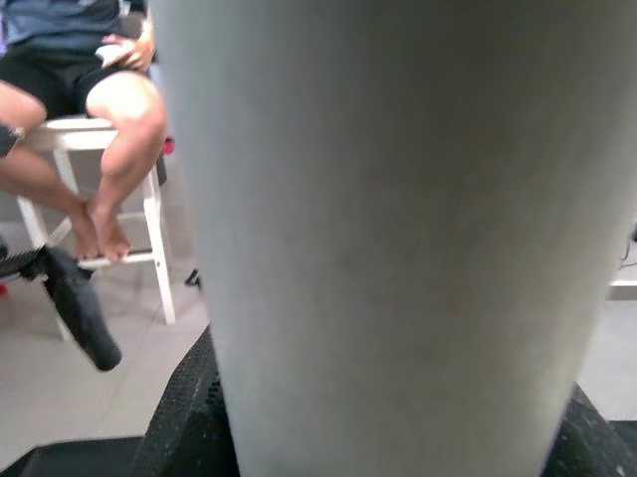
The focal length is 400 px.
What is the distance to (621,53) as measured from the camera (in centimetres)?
4.8

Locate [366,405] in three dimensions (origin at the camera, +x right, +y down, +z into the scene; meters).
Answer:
(0.007, 0.026, 0.061)

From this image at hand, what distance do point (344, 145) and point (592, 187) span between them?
33 mm

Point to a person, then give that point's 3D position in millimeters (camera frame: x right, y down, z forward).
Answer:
(91, 89), at (-580, -366, 1008)

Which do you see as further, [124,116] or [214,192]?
[124,116]

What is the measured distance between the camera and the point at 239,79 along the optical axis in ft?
0.172

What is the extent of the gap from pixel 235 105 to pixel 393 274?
31mm

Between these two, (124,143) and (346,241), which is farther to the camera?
(124,143)

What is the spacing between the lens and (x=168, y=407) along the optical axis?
65mm

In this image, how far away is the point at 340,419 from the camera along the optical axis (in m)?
0.062

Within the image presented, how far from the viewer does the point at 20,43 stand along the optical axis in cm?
98.4

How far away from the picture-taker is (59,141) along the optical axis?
1.033m

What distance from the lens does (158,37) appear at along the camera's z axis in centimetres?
5.9

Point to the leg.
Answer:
[398,239]

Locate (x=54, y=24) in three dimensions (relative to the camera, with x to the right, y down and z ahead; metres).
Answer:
(-0.654, -0.516, 0.982)

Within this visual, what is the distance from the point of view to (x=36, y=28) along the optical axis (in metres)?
0.975

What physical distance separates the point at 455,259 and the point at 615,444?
0.040 m

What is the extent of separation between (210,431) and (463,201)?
0.167ft
